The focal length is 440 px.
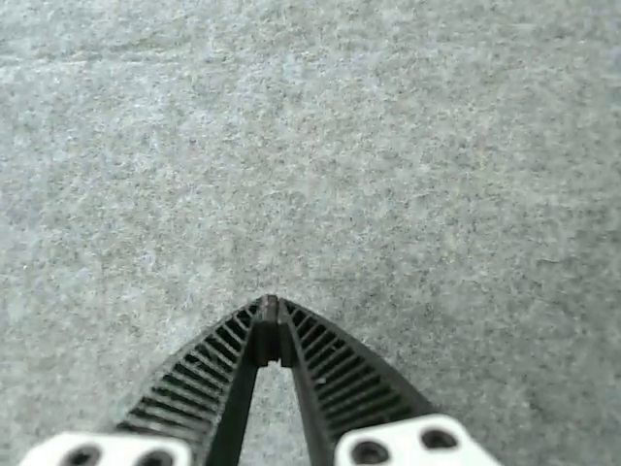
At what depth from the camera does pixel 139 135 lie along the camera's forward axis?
7.16 inches

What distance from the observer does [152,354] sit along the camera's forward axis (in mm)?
158

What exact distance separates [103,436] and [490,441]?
10.8 cm

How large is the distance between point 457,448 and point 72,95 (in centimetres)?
19.9

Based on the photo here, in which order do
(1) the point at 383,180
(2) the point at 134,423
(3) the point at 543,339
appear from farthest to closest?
1. (1) the point at 383,180
2. (3) the point at 543,339
3. (2) the point at 134,423

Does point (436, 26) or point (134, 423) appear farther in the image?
point (436, 26)

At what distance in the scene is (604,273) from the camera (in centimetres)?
13.3

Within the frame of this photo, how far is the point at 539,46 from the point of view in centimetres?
15.4

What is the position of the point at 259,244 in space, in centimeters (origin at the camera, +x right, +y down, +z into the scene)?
(-1.5, 0.5, 15.9)

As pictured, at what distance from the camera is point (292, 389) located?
0.145 m

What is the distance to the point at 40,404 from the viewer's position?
0.537 feet

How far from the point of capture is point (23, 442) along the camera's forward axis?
16.2 centimetres

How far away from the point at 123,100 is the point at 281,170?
0.260ft

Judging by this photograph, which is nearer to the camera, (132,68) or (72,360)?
(72,360)

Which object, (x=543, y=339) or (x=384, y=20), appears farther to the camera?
(x=384, y=20)

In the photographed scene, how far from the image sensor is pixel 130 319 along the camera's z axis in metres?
0.163

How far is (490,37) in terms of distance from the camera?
158 millimetres

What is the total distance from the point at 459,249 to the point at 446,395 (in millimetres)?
45

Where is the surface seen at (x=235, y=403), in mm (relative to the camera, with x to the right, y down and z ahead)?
(-14, 36, 93)

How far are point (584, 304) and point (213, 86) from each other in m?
0.151

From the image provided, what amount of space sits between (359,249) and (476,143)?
2.11 inches

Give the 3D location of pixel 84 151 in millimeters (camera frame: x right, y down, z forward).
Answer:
(-90, -32, 186)

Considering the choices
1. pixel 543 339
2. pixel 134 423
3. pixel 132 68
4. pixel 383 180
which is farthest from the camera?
pixel 132 68
